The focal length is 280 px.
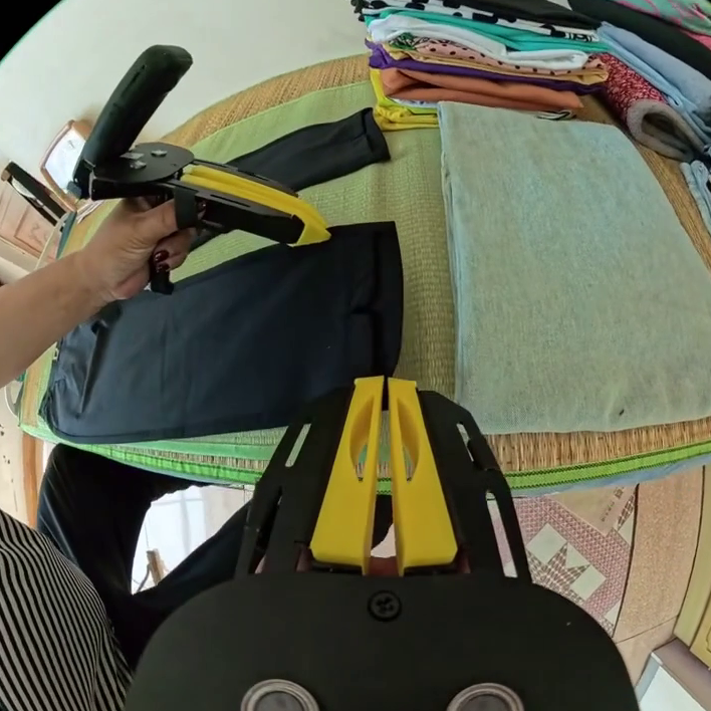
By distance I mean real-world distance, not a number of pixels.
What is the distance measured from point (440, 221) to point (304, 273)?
0.384ft

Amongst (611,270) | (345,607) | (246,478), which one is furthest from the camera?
(246,478)

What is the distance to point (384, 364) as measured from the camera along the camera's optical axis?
0.605 ft

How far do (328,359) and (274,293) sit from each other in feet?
0.265

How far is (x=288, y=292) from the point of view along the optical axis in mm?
226

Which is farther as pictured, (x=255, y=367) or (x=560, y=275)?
(x=255, y=367)

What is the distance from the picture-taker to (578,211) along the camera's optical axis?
158 mm

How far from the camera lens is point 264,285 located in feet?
0.781

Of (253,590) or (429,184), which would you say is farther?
(429,184)

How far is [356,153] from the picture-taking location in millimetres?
263

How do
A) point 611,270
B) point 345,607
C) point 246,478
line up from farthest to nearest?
point 246,478 → point 611,270 → point 345,607

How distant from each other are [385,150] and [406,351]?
0.217 meters

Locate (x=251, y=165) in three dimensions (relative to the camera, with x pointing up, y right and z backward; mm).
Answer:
(266, -149, -337)

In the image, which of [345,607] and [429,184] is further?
[429,184]

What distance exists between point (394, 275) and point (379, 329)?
1.70 inches

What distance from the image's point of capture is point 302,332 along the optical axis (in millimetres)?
211

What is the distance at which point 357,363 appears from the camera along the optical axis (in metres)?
0.189

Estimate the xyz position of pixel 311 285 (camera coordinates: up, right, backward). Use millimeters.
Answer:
(55, -35, -219)

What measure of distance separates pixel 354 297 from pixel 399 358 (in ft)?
0.180

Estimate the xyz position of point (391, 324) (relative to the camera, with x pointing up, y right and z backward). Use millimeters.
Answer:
(21, 24, -191)

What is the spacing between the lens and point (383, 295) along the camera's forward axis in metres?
0.198

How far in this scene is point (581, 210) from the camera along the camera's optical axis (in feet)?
0.518
